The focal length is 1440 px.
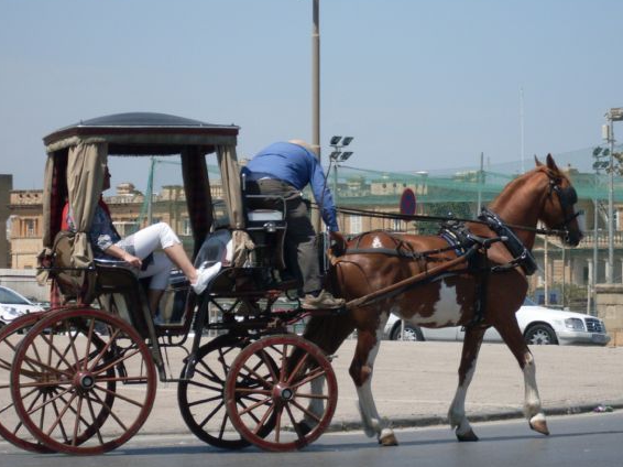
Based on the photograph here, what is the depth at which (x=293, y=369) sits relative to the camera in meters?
11.8

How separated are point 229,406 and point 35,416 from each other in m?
3.85

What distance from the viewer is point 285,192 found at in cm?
1190

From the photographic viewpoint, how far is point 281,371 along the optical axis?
1169cm

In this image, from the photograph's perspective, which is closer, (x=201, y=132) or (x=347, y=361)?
(x=201, y=132)

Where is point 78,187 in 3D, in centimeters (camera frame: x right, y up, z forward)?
(-177, 35, 1099)

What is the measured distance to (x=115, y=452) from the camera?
38.3ft

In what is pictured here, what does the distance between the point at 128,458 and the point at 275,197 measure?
2.43 meters

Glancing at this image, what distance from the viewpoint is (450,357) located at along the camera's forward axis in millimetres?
22484

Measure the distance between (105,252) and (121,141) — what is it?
0.88 meters

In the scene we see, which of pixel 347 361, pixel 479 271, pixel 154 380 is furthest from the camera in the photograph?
pixel 347 361

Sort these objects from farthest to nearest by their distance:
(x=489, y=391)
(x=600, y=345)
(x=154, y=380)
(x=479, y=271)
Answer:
(x=600, y=345), (x=489, y=391), (x=479, y=271), (x=154, y=380)

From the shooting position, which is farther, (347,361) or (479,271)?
(347,361)

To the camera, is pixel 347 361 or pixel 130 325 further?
pixel 347 361

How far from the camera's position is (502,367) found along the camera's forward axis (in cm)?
2129

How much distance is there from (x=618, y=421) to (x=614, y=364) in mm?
7525

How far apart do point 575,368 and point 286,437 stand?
376 inches

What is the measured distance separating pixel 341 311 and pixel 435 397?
5225mm

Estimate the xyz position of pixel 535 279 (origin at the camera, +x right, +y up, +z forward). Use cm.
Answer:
(1186, -242, 7581)

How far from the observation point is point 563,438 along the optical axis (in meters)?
12.9

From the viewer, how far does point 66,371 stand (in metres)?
11.1

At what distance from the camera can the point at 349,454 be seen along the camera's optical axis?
1141 centimetres

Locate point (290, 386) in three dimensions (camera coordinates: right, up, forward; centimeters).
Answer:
(-17, -123, 1161)
